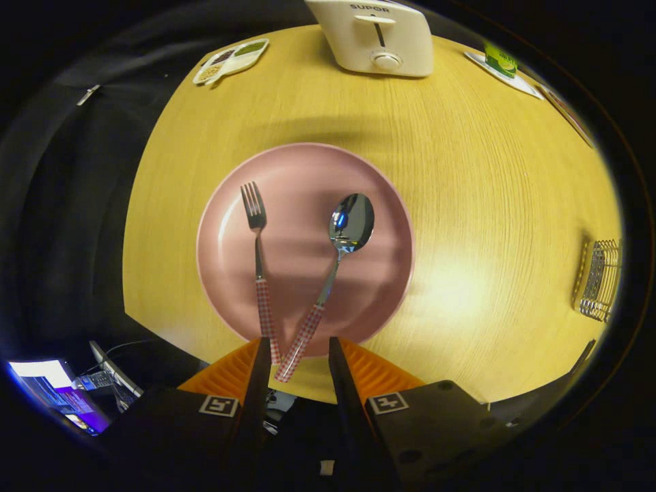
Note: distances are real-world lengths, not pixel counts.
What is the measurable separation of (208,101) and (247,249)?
328 mm

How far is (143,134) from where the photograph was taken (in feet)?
1.659

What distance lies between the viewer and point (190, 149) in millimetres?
267

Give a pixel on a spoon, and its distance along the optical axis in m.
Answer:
(343, 249), 0.196 m

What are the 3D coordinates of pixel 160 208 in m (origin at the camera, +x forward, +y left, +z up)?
(0.276, 0.258, 0.073)

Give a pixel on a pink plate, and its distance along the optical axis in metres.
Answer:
[376,274], 0.192 metres

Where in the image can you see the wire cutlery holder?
(598, 280)

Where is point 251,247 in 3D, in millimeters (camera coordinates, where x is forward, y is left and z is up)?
(223, 79, -1)

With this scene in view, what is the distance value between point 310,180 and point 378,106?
0.139 metres

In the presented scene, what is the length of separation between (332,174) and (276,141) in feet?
0.307

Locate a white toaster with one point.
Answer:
(376, 37)

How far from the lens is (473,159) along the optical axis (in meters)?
0.183

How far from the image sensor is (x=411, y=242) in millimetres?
167

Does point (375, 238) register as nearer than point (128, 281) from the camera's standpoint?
Yes

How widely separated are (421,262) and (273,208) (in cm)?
15.5

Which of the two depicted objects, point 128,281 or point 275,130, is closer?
point 275,130

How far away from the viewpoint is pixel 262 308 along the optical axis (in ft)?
0.652

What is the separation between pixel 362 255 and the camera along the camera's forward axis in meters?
0.197

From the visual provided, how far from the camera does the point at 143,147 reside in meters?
0.534

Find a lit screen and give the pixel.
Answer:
(55,389)

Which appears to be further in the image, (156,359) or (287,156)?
(156,359)

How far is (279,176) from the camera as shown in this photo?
0.214 meters

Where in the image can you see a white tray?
(526, 87)
